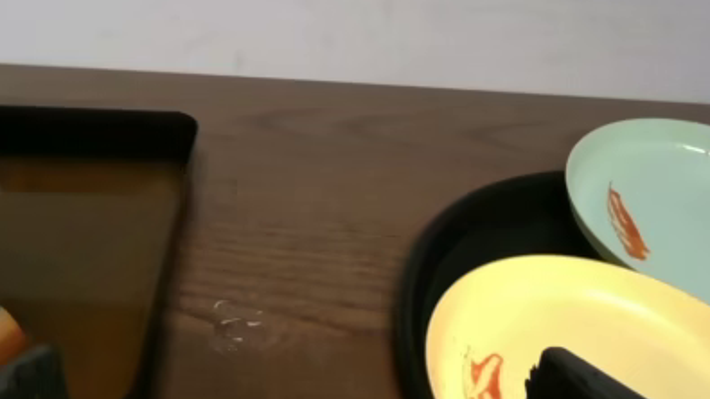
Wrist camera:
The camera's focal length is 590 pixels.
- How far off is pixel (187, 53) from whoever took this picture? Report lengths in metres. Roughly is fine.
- 0.58 m
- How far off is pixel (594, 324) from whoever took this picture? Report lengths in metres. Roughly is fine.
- 0.34 m
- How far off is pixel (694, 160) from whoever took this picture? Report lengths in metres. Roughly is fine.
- 0.46 m
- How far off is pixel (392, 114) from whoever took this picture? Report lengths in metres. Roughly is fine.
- 0.56 m
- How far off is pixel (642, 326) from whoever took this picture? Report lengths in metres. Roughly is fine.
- 0.35 m
